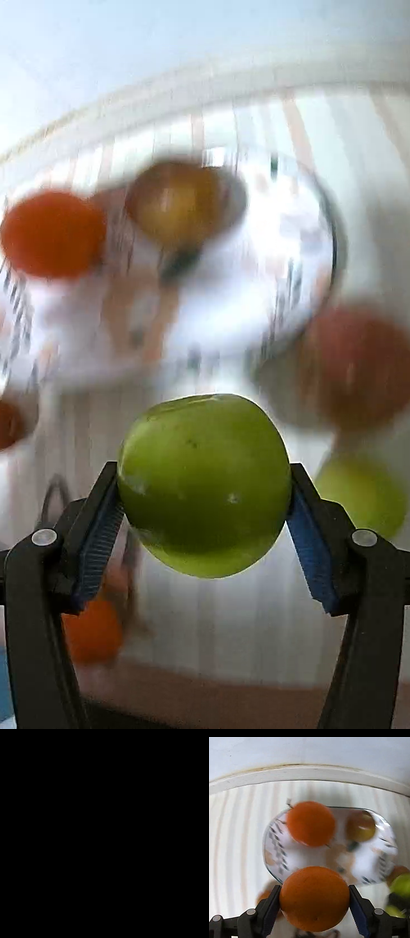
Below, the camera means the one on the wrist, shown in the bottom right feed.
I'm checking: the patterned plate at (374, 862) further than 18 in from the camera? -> No.
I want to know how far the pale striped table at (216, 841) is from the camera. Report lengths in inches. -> 9.3 in.
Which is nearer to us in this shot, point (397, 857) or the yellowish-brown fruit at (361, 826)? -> The yellowish-brown fruit at (361, 826).
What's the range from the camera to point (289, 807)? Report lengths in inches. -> 10.6 in.
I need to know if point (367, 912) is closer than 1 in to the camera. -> No.
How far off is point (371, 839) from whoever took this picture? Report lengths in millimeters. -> 211 mm.
